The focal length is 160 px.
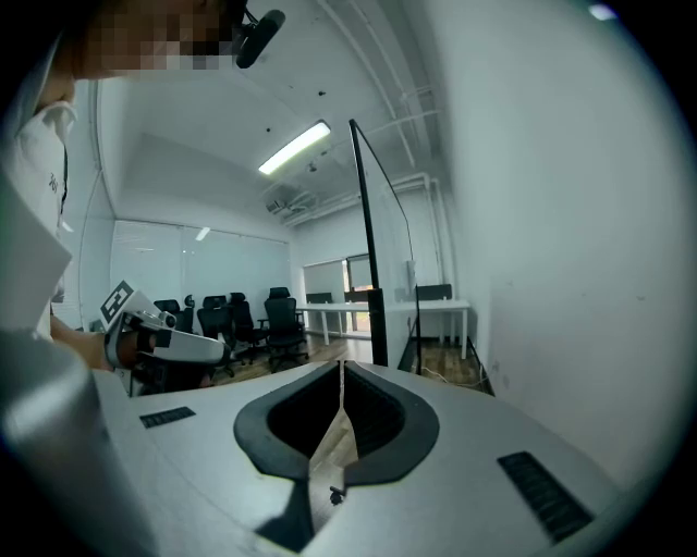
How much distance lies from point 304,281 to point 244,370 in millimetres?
2557

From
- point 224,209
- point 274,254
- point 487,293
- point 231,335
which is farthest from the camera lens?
point 274,254

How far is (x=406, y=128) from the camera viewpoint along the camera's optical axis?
1.997 m

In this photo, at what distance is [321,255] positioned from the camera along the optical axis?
3883 millimetres

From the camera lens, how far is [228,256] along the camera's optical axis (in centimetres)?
269.6

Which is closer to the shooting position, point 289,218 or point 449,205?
point 449,205

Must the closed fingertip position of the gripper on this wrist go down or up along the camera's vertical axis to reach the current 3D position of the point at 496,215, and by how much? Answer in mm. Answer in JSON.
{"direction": "up", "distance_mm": 503}

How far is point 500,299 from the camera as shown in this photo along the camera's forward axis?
1043 millimetres

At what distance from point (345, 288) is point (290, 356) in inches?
72.61

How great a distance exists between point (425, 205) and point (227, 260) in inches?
150.93

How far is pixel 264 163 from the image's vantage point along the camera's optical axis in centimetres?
185.8

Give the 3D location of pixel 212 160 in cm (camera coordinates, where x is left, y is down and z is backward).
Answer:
(270.7, -233.2, -231.8)

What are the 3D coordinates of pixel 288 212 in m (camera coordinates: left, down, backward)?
(1.487, -1.588, -3.789)

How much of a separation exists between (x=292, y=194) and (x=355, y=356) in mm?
3902

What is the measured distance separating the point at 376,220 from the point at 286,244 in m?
3.926

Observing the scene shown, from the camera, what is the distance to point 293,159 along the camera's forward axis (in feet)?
8.829

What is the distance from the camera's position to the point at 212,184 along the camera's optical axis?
2.406 meters

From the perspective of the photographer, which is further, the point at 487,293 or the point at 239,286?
the point at 239,286

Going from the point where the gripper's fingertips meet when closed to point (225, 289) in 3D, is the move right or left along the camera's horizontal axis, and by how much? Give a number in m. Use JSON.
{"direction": "left", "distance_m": 2.228}

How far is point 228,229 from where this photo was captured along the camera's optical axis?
2.716m

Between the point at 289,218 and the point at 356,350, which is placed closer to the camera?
the point at 356,350

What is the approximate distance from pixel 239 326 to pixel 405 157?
14.041 feet

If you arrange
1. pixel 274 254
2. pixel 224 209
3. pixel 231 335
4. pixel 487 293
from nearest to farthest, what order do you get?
pixel 487 293 < pixel 231 335 < pixel 224 209 < pixel 274 254

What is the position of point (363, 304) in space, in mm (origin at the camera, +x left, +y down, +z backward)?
(-296, 541, -3208)

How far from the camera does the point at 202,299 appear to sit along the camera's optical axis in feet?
7.279

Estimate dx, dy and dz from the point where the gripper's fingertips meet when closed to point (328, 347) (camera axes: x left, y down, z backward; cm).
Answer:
(36.9, 129.2, -285.4)

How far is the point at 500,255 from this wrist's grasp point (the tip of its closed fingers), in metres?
1.461
